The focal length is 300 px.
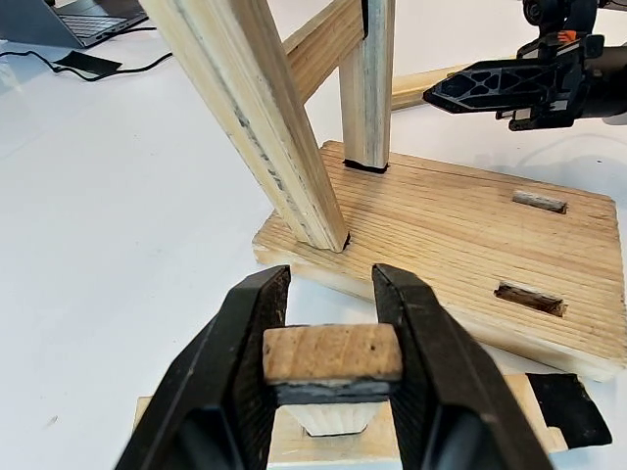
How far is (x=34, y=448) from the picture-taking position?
161mm

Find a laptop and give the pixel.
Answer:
(59, 19)

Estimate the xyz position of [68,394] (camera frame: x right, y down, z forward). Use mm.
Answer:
(-153, 83, 177)

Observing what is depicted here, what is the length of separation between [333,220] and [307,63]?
8.0cm

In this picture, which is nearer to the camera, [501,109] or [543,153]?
[501,109]

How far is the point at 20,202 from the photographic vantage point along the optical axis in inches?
11.04

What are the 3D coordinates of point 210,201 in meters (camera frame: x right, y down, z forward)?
(-0.101, -0.047, 0.262)

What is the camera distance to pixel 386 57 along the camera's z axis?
6.97 inches

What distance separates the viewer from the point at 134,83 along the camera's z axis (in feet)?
1.324

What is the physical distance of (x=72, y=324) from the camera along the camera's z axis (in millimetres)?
203

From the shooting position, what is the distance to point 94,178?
0.957ft

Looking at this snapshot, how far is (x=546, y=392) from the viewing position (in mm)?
148

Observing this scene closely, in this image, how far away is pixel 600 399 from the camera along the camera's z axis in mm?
156

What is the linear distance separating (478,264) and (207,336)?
16.8cm

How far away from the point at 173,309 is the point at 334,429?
5.83 inches

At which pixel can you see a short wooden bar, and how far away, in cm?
[332, 352], 6.6 cm

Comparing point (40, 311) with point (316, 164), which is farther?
point (40, 311)

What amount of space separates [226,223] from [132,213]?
88 mm

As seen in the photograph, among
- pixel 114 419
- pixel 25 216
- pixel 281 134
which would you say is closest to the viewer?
pixel 281 134
